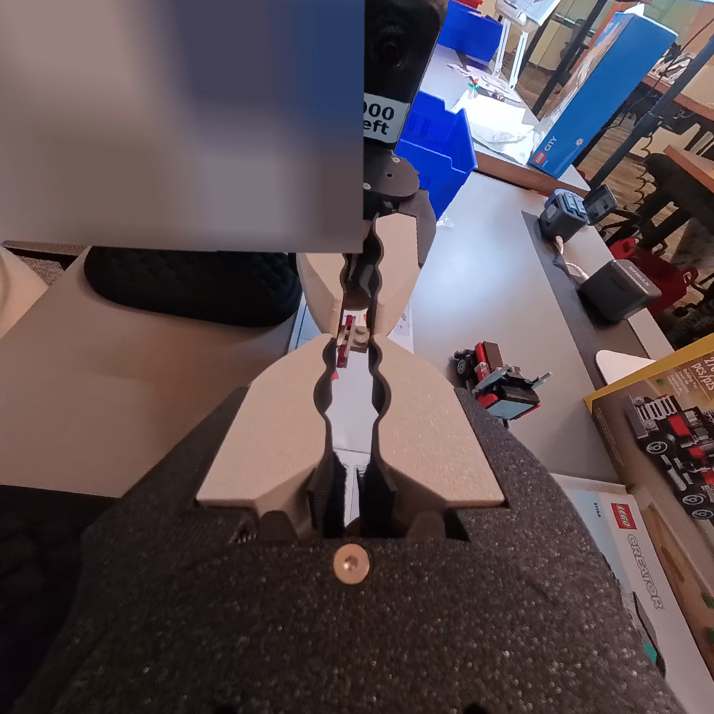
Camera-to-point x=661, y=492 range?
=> 26.3 cm
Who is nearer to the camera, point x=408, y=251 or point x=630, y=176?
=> point x=408, y=251
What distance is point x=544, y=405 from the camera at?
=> 32.6 cm
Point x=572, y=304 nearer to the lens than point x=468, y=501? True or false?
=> false
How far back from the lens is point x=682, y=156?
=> 146.7 cm
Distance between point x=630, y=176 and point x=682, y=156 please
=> 308.8 cm
